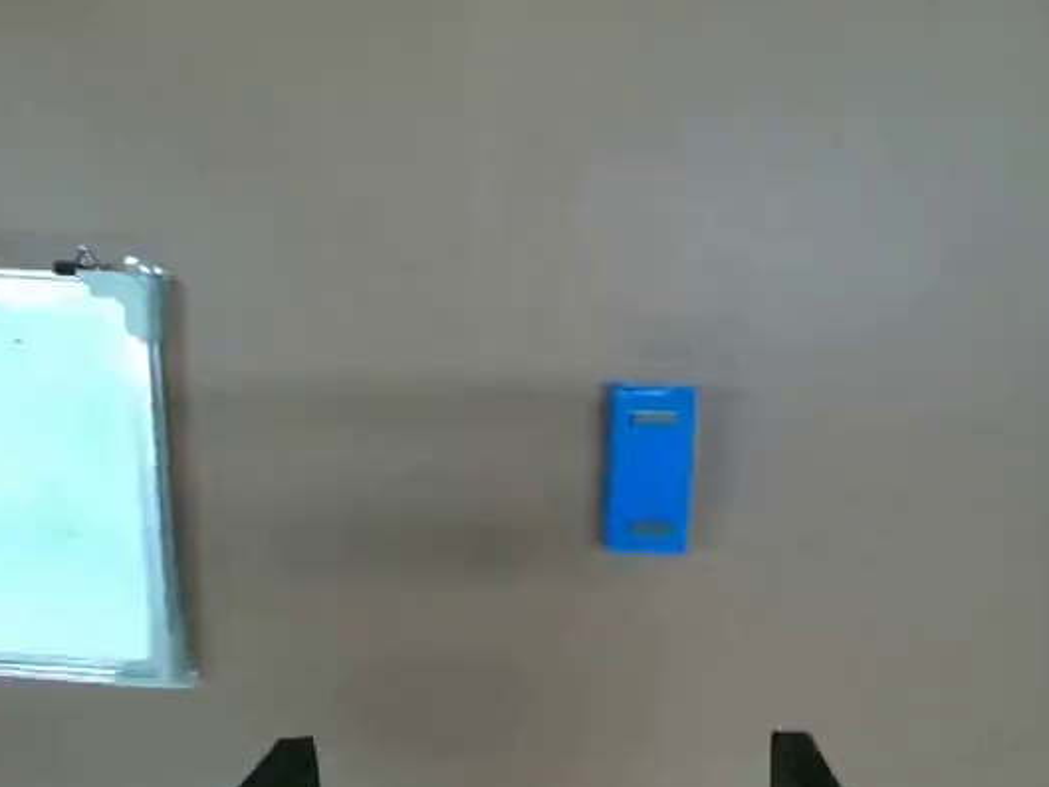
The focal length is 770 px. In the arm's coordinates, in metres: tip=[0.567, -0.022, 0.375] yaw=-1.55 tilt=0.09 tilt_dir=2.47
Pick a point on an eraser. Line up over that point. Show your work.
Eraser: pixel (649, 468)
Where the gripper would land: (610, 460)
Gap right in the image ~ 0.024 m
Gap up in the image ~ -0.005 m
Image right, in the arm's axes = (cos(yaw), sin(yaw)) = (cos(-1.55), sin(-1.55)) = (0.021, -1.000)
Image up, in the arm's axes = (-sin(yaw), cos(yaw)) = (1.000, 0.021)
Move = gap right * image right + gap up * image up = 0.024 * (0.021, -1.000) + (-0.005) * (1.000, 0.021) = (-0.004, -0.024) m
New position = tip + move = (0.567, -0.022) + (-0.004, -0.024) = (0.563, -0.046) m
Length of the move = sqrt((-0.004)**2 + (-0.024)**2) = 0.024 m
Lined up before the move (within 0.02 m)? 0.024 >= 0.02, so no
